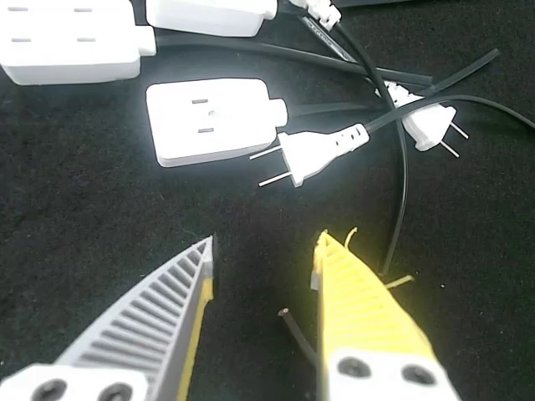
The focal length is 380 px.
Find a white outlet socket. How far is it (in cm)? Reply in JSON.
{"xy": [210, 119], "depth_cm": 15.0}
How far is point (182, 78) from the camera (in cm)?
17.0
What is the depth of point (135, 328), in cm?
9.3
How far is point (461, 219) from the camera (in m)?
0.192
